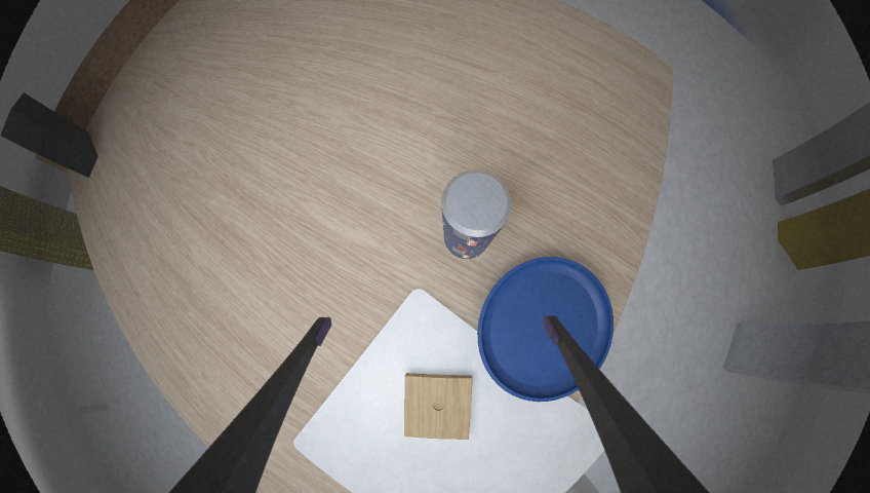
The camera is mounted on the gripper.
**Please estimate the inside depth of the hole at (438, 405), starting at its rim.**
3 mm.

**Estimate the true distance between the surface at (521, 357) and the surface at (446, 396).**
97 mm.

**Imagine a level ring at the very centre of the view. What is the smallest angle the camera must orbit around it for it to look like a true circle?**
10°.

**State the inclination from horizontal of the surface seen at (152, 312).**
0°.

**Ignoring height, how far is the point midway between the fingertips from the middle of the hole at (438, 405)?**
116 mm.

